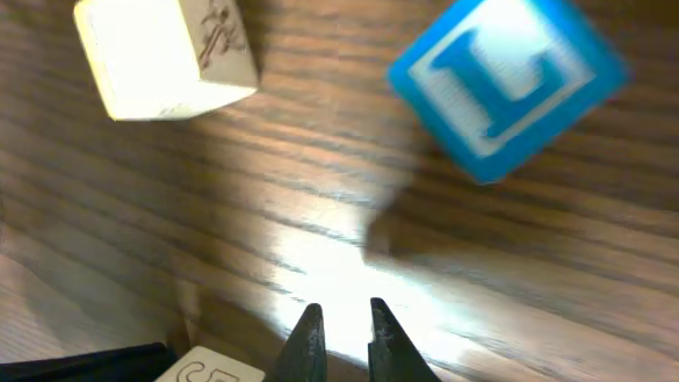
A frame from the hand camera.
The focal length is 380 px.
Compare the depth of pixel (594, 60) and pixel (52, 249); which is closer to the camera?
pixel (594, 60)

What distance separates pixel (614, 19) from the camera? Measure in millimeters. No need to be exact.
87

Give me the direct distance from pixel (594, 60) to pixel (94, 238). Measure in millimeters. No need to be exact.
168

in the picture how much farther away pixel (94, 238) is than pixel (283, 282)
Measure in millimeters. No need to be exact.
21

